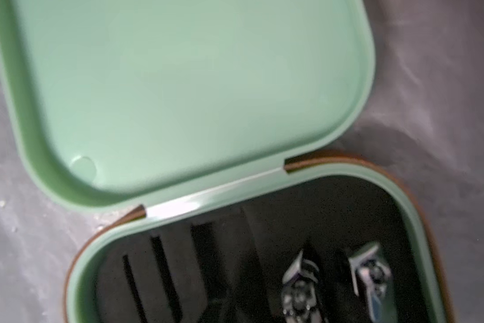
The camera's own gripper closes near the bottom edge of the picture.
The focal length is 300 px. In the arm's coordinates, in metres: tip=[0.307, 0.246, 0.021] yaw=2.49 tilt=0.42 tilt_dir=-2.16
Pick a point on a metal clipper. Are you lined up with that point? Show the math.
Metal clipper: at (306, 314)
Where the gripper would land: (270, 297)
Offset right in the image ≈ 0.012 m
Offset up in the image ≈ -0.001 m
Image right, in the arm's axes = (cos(yaw), sin(yaw)) = (cos(2.49), sin(2.49)) = (-0.795, 0.606)
Image up, in the arm's axes = (-sin(yaw), cos(yaw)) = (-0.606, -0.795)
Move = offset right × image right + offset up × image up = 0.012 × (-0.795, 0.606) + (-0.001) × (-0.606, -0.795) = (-0.009, 0.008) m
Goal = tip + move = (0.307, 0.246) + (-0.009, 0.008) = (0.298, 0.254) m
Distance to move = √((-0.009)² + 0.008²) = 0.012 m
Lined up (within 0.02 m)? 0.012 < 0.02, so yes
